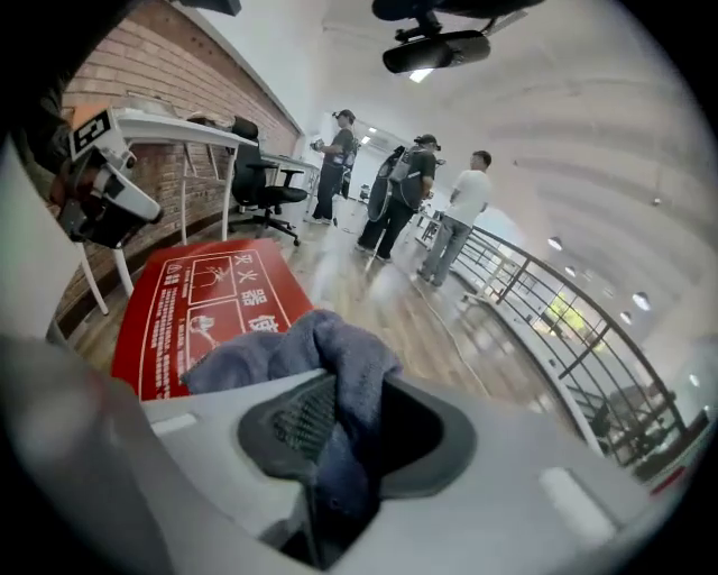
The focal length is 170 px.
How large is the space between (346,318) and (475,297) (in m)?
2.18

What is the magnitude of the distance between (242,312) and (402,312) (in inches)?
49.06

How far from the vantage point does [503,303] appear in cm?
225.6

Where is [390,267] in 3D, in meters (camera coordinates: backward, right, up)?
(-2.011, 0.373, 0.207)

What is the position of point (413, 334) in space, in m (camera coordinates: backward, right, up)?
(-1.121, 0.370, -0.341)

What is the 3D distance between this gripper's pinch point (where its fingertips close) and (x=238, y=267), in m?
0.18

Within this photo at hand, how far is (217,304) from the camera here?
13.4cm

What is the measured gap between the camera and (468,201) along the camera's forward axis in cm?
161.0

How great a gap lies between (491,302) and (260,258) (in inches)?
120.72

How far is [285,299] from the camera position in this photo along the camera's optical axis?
0.563 ft

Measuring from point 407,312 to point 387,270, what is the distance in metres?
0.69

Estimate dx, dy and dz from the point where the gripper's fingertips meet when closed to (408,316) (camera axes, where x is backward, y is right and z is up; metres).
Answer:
(-1.180, 0.390, -0.191)

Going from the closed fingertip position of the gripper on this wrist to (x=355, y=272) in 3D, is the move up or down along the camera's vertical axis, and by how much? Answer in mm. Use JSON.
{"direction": "up", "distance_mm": 170}

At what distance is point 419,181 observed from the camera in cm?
146.3

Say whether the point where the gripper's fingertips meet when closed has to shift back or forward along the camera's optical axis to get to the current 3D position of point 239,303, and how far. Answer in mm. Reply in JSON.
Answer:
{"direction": "forward", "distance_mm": 39}

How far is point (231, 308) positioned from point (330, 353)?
0.11 metres

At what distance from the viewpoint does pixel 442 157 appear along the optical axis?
344.1 centimetres

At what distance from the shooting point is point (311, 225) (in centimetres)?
223.8

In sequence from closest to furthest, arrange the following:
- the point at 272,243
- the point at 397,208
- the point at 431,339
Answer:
the point at 272,243 → the point at 431,339 → the point at 397,208

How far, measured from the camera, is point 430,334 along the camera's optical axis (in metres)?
1.20

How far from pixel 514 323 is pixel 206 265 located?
9.925 ft

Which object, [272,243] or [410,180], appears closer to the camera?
[272,243]

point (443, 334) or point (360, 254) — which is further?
point (360, 254)

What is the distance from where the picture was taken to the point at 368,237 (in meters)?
2.04

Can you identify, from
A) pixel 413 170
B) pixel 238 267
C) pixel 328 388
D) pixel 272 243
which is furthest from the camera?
pixel 413 170

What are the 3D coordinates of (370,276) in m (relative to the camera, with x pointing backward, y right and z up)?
(-1.601, 0.102, 0.078)

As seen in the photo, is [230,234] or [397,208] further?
[397,208]
